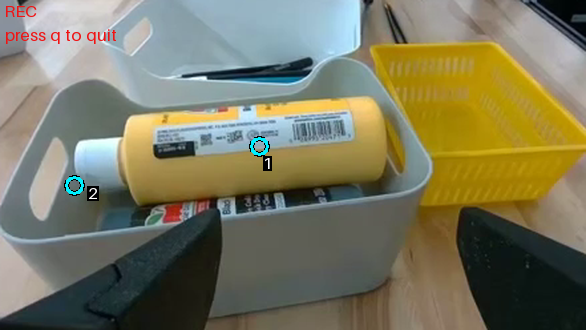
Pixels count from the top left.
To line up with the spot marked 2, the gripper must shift left.
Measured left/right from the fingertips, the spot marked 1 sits 3.2 cm to the left.
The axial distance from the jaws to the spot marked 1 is 11.1 cm.
